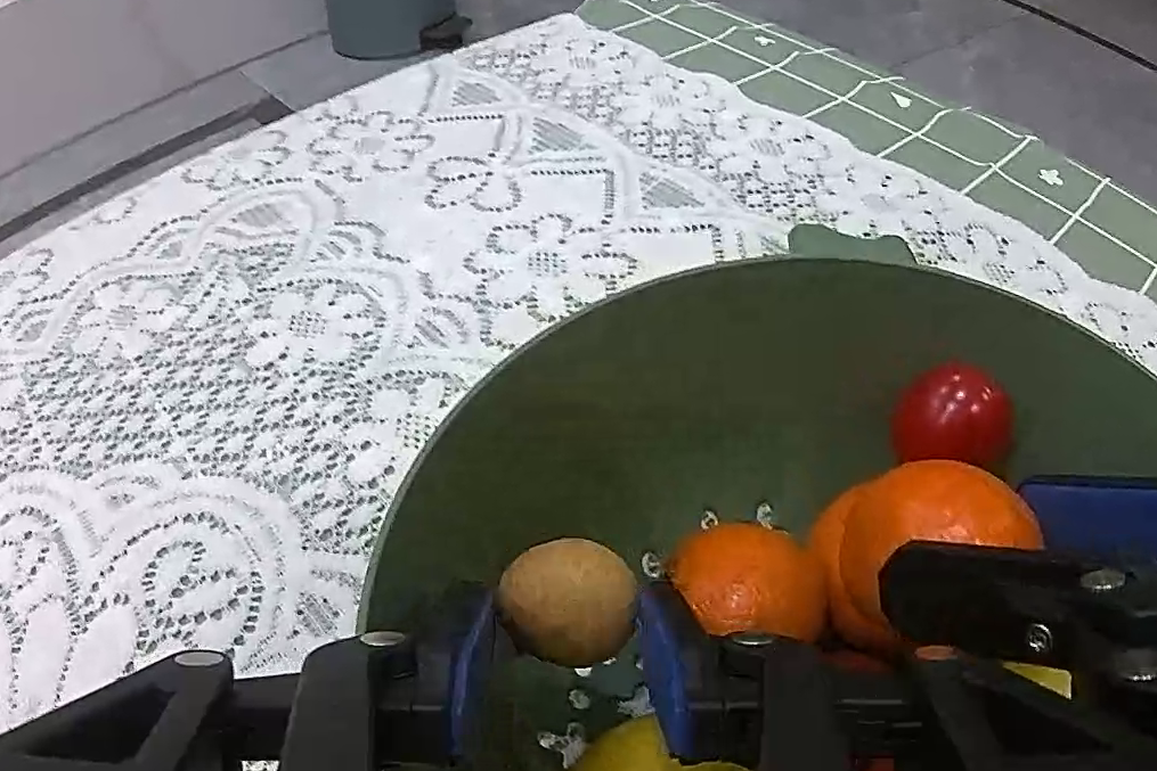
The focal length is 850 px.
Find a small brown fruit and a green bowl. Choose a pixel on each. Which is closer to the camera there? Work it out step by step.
Small brown fruit: pixel (562, 595), depth ≈ 14.5 cm
Green bowl: pixel (733, 388), depth ≈ 21.5 cm
Compare the depths: 14.5 < 21.5
Closer to the camera: small brown fruit
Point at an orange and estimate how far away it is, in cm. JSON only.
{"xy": [746, 579], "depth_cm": 18.6}
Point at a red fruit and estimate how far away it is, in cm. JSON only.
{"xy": [954, 409], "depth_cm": 19.2}
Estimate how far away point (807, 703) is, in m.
0.086
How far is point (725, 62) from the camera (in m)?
0.469
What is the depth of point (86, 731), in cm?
7.5
